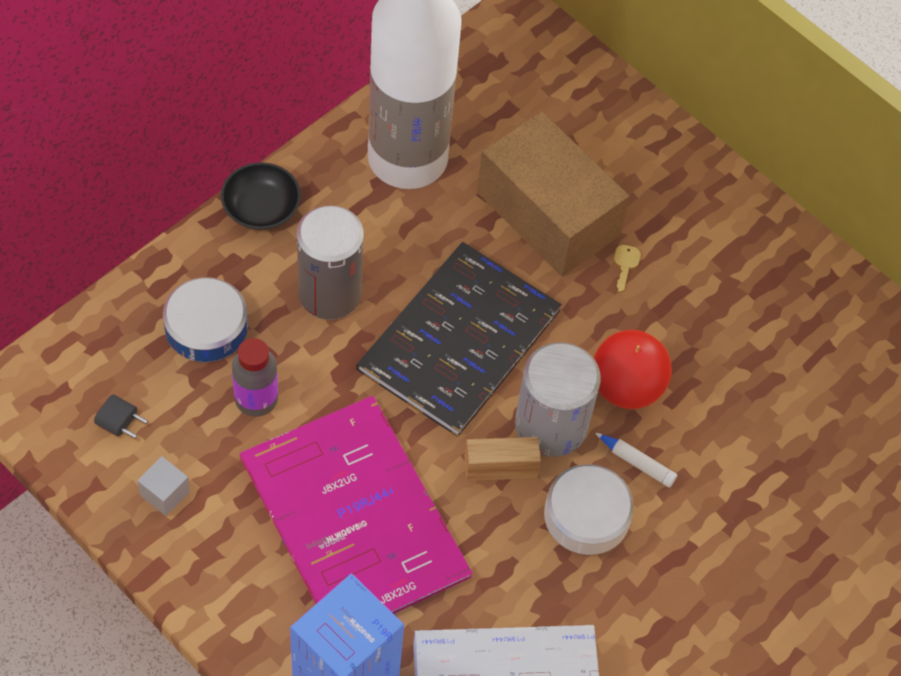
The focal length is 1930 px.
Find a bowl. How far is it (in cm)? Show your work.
Location: (260, 195)
Endpoints: (221, 196), (300, 196)
Apparent span = 300 - 221 = 79 px
Real span ≈ 8.4 cm
Depth = focal length * real span / apparent span = 1930 * 8.4 / 79 = 205.2 cm
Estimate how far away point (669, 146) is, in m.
2.135
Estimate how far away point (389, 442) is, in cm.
192.3
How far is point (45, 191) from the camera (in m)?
2.246
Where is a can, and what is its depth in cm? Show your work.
Location: (205, 319)
Endpoints: (201, 278), (209, 361)
Apparent span = sqrt((209 - 201)^2 + (361 - 278)^2) = 83 px
Real span ≈ 8.8 cm
Depth = focal length * real span / apparent span = 1930 * 8.8 / 83 = 204.6 cm
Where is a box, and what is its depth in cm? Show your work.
Location: (552, 193)
Endpoints: (499, 139), (605, 245)
Apparent span = sqrt((605 - 499)^2 + (245 - 139)^2) = 150 px
Real span ≈ 15.9 cm
Depth = focal length * real span / apparent span = 1930 * 15.9 / 150 = 204.6 cm
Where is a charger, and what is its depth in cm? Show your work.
Location: (117, 416)
Endpoints: (113, 434), (129, 403)
Apparent span = sqrt((129 - 113)^2 + (434 - 403)^2) = 35 px
Real span ≈ 3.4 cm
Depth = focal length * real span / apparent span = 1930 * 3.4 / 35 = 187.5 cm
